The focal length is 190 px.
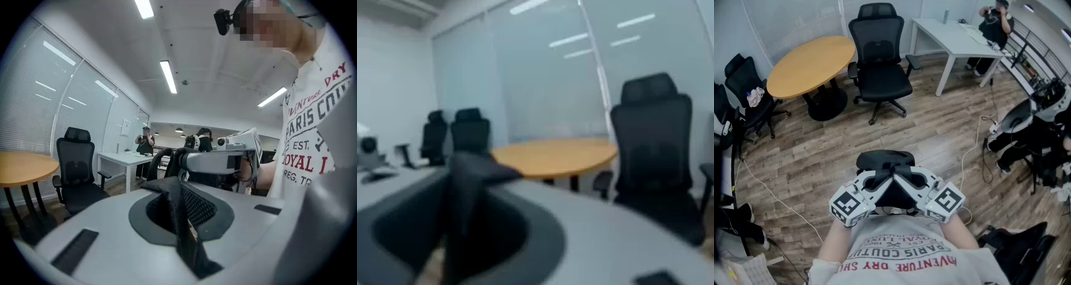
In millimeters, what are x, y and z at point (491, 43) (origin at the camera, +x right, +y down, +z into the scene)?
(-406, -1014, 1737)

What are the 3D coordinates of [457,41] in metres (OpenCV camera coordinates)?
(-0.852, -1.177, 1.840)

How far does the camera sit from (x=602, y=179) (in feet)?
3.268

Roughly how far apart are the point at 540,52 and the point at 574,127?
2.392 ft

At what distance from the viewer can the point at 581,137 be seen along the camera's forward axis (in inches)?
67.74

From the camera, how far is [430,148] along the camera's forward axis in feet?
6.534

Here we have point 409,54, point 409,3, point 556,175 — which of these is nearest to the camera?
point 556,175

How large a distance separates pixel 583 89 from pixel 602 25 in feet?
1.829

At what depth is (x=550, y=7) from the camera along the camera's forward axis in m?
1.500

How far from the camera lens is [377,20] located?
4.316 feet

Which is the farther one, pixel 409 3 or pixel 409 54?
pixel 409 54

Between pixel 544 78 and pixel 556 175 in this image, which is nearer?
pixel 556 175

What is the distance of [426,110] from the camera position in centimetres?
206.1

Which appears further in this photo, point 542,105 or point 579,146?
point 542,105

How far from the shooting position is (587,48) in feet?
5.013

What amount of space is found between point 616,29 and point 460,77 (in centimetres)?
165.6

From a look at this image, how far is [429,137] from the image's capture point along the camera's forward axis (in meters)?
2.090

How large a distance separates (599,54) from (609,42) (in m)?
0.130

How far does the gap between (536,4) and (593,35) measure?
0.609 m

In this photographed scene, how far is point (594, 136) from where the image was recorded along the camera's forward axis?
5.534ft

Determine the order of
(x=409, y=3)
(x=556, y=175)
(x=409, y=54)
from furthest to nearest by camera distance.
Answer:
(x=409, y=54), (x=409, y=3), (x=556, y=175)

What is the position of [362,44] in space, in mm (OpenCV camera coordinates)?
(-1812, -975, 1215)

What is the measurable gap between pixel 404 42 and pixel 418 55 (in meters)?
0.265
